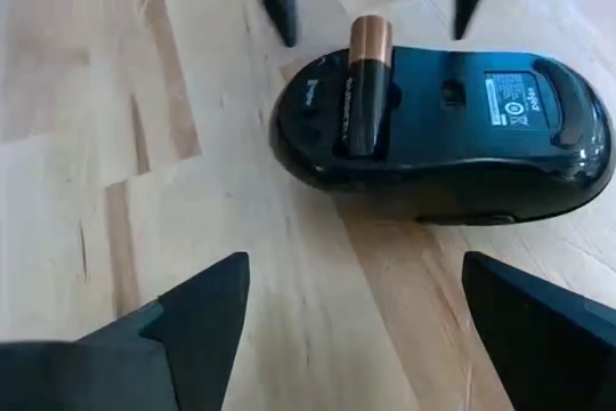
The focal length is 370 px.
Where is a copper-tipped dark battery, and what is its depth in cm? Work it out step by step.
Location: (370, 50)
Endpoints: (346, 85), (388, 88)
Span in the image = √((388 - 346)² + (88 - 85)²) = 42 px
Actual span ≈ 1.3 cm
Depth = focal length · actual span / span in the image = 370 · 1.3 / 42 = 11.5 cm
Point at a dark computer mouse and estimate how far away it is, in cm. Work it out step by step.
Location: (459, 136)
Endpoints: (283, 93), (612, 171)
Span in the image = √((612 - 283)² + (171 - 93)²) = 338 px
Actual span ≈ 9.7 cm
Depth = focal length · actual span / span in the image = 370 · 9.7 / 338 = 10.6 cm
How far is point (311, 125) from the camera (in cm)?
11.1
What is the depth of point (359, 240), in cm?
13.5
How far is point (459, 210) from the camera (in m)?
0.111
